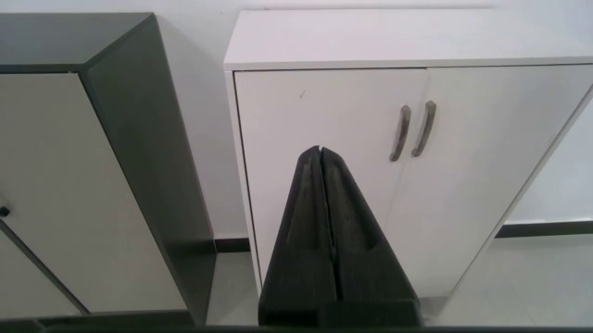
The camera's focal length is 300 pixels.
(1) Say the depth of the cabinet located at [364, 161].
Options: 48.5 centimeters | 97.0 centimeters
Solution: 48.5 centimeters
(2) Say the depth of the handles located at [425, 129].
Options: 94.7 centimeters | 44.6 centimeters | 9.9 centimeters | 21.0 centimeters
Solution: 44.6 centimeters
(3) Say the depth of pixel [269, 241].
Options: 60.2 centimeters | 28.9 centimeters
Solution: 60.2 centimeters
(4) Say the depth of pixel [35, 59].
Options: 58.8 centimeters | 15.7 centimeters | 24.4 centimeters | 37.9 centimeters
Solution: 37.9 centimeters
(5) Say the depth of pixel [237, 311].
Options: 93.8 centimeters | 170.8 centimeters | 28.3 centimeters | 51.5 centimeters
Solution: 93.8 centimeters
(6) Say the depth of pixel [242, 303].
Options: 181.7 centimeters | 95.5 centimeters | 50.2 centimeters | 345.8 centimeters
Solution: 95.5 centimeters
